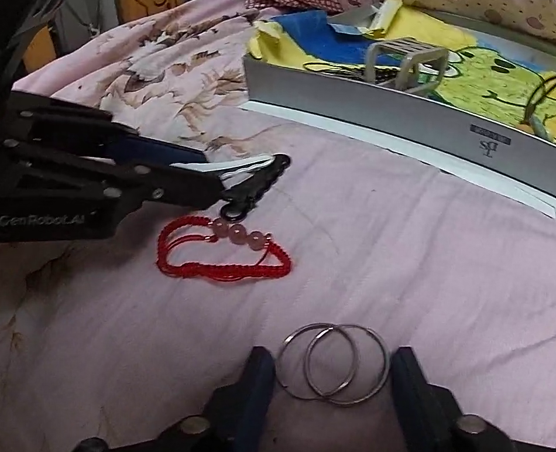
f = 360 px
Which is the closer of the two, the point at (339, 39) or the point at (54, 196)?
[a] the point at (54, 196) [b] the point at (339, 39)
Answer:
[a]
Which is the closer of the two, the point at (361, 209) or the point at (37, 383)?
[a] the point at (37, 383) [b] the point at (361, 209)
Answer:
[a]
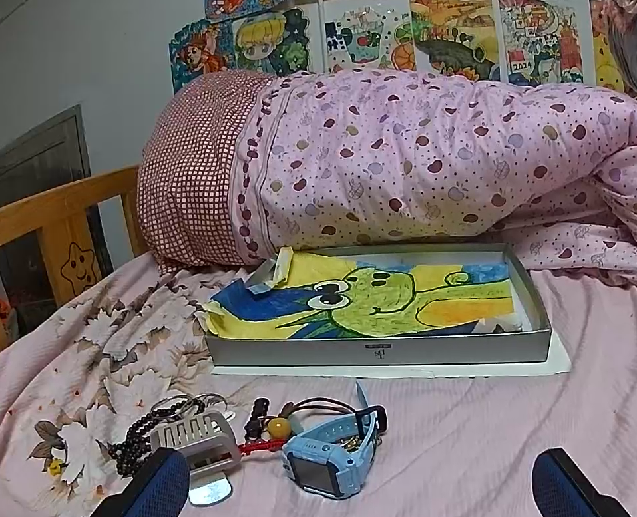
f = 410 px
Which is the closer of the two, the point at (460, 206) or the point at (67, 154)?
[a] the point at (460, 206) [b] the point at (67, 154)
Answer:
[a]
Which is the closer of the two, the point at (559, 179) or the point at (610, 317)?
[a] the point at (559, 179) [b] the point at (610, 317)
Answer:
[b]
